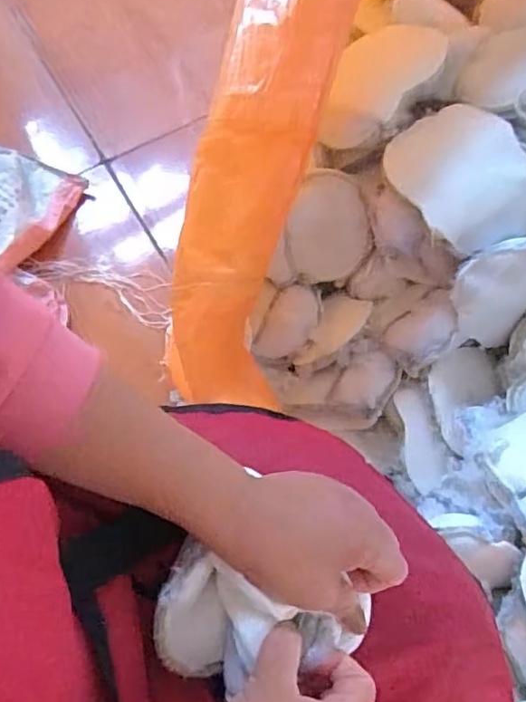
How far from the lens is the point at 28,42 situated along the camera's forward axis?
3.821 feet

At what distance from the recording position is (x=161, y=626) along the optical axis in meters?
0.333

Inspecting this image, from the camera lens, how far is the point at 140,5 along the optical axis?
1235 mm

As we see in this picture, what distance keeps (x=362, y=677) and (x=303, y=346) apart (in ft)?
1.673

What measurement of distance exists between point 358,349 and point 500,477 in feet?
0.821

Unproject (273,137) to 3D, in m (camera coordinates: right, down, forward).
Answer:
(0.011, -0.206, 0.575)

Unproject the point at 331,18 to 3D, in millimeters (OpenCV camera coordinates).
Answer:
(65, -313, 566)

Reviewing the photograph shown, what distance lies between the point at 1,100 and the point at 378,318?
867mm

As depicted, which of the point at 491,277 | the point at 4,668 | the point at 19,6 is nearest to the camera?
the point at 4,668

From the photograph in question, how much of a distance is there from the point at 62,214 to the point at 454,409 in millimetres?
694

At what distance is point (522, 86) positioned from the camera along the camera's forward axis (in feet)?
2.252

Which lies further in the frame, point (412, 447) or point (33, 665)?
point (412, 447)

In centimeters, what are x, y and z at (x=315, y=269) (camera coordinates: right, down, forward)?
(7.3, -11.3, 81.6)

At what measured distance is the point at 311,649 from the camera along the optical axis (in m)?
0.338

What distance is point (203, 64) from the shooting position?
1362mm

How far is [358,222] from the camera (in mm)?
750

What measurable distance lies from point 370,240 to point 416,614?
0.484 metres

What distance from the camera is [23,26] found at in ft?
3.838

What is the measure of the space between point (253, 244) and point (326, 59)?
0.189 m

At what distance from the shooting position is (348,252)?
780 millimetres

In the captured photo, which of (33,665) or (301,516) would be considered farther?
(301,516)

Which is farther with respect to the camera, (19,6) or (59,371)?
(19,6)

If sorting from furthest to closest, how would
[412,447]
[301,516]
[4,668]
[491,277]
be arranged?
[412,447] → [491,277] → [301,516] → [4,668]
